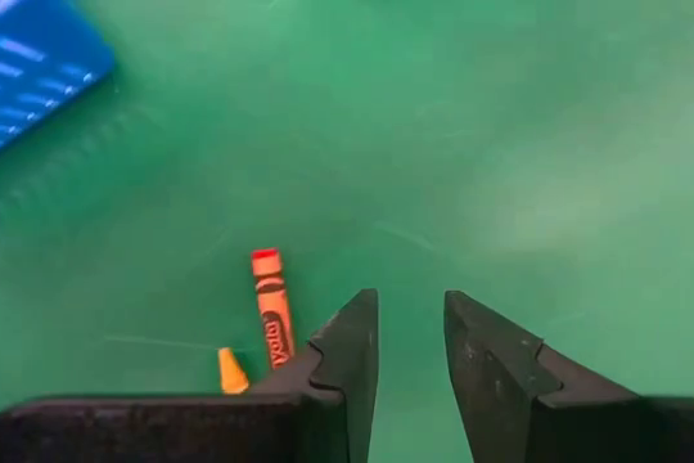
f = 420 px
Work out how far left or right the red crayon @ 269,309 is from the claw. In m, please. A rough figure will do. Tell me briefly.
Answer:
To be in line with the red crayon @ 269,309, the fingertips should slide 0.05 m left.
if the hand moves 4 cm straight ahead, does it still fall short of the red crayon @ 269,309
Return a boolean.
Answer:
false
